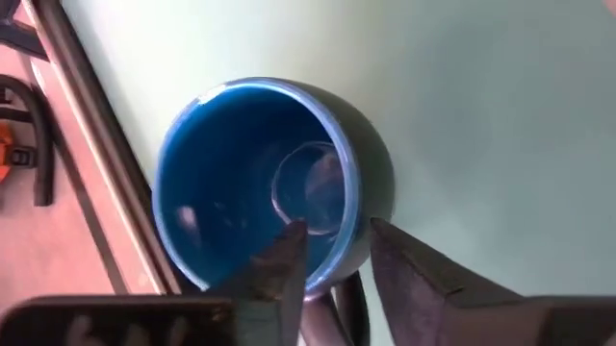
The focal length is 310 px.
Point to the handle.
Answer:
[348, 300]

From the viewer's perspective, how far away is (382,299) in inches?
3.52

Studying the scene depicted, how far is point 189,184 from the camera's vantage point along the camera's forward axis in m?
0.143

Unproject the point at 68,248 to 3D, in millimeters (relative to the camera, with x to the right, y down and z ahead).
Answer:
(-1191, 358, 1517)

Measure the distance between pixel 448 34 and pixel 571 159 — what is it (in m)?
0.097

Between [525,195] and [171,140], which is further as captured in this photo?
[525,195]

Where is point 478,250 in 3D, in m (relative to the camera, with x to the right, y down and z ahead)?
(0.098, 0.043, 0.180)

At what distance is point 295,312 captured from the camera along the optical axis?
7.5 centimetres

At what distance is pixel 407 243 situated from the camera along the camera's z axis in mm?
82

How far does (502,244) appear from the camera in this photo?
0.577 ft

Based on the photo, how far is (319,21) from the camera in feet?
0.685

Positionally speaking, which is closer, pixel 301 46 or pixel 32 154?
pixel 301 46

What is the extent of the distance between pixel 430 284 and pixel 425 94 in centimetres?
15.2

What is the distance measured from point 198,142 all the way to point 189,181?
0.019 m

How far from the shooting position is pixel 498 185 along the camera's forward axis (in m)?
0.177

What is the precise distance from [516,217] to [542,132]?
0.049 m

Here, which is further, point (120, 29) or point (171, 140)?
point (120, 29)

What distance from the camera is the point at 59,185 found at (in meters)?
1.538
